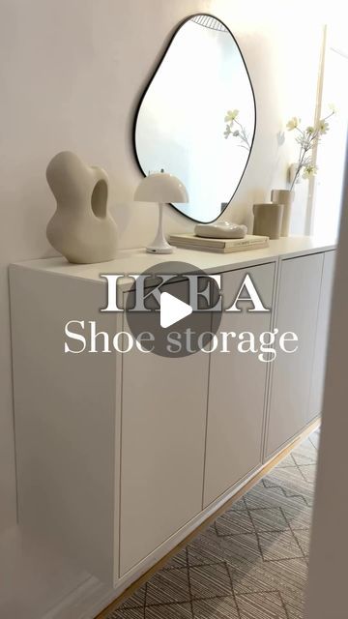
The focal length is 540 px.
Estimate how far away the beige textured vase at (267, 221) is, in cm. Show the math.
Edge pixels: (270, 202), (270, 239)
Physical size ≈ 15.6 cm
Apparent size = 239 − 202 = 37 px
Distance from the camera = focal length × physical size ÷ apparent size = 540 × 15.6 ÷ 37 = 227.7 cm
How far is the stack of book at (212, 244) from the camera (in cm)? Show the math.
Edge pixels: (169, 243), (268, 244)
Physical size ≈ 33.7 cm
Apparent size = √((268 − 169)² + (244 − 243)²) = 99 px
Distance from the camera = focal length × physical size ÷ apparent size = 540 × 33.7 ÷ 99 = 183.8 cm
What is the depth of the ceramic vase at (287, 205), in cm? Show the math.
Edge pixels: (282, 189), (282, 236)
Physical size ≈ 21.3 cm
Apparent size = 236 − 189 = 47 px
Distance from the camera = focal length × physical size ÷ apparent size = 540 × 21.3 ÷ 47 = 244.7 cm
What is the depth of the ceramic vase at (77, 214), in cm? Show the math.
Edge pixels: (72, 152), (73, 263)
Physical size ≈ 28.2 cm
Apparent size = √((73 − 72)² + (263 − 152)²) = 111 px
Distance from the camera = focal length × physical size ÷ apparent size = 540 × 28.2 ÷ 111 = 137.2 cm
